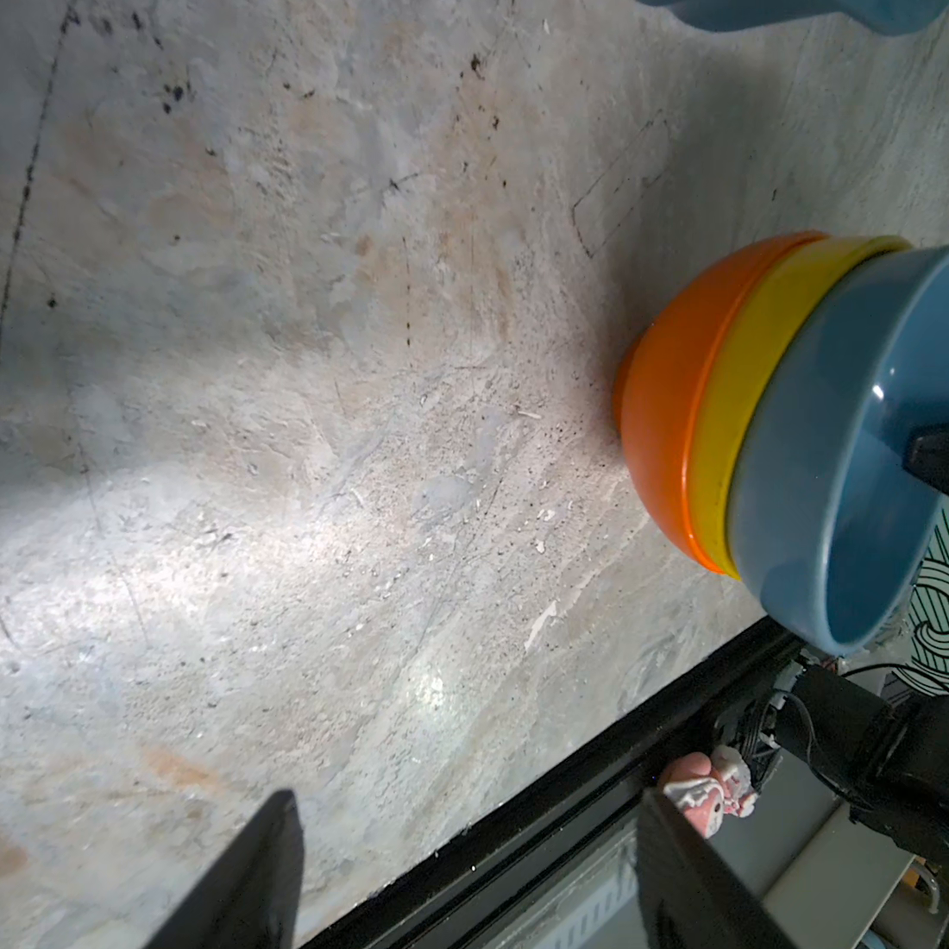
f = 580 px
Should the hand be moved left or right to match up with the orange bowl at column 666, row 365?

right

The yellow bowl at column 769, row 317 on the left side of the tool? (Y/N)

N

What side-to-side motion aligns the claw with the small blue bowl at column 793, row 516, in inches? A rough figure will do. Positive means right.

3

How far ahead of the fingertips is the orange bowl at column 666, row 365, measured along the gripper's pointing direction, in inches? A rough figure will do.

5

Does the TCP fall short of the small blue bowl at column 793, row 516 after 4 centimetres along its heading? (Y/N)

Y

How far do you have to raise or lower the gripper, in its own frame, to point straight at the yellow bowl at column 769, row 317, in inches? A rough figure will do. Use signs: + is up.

2

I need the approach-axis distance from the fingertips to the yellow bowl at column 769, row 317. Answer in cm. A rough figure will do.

10

